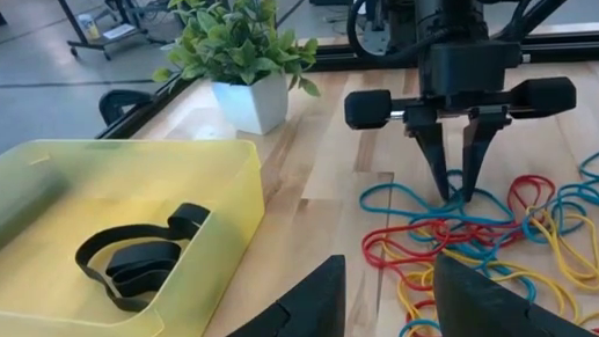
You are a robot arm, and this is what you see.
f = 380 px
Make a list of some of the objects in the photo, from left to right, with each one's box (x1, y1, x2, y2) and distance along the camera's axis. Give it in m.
1. black strap: [75, 203, 210, 312], 0.284 m
2. blue rubber band: [521, 198, 587, 244], 0.294 m

